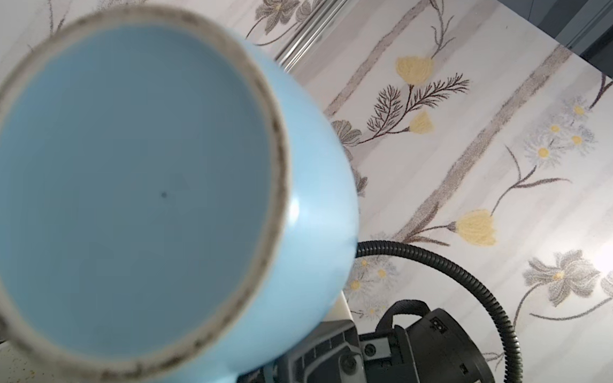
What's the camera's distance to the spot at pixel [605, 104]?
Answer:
Roughly 74.5 cm.
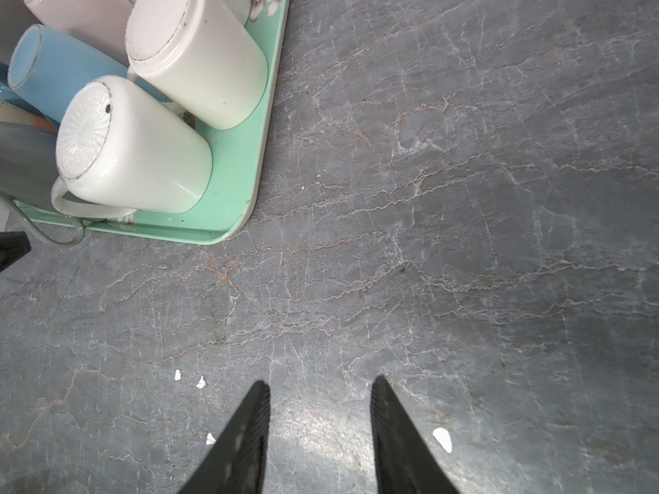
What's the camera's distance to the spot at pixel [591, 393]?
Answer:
Roughly 14.6 cm.
